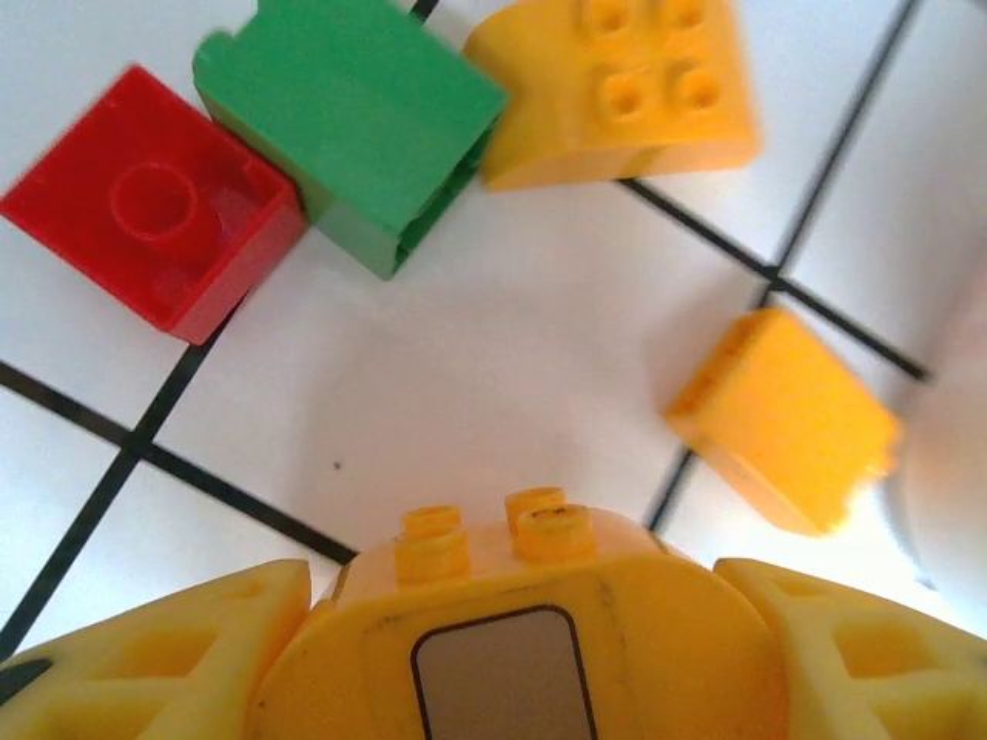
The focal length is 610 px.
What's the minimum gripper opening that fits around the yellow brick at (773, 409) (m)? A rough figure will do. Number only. 0.04
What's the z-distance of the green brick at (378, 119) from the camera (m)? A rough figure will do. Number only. 0.10
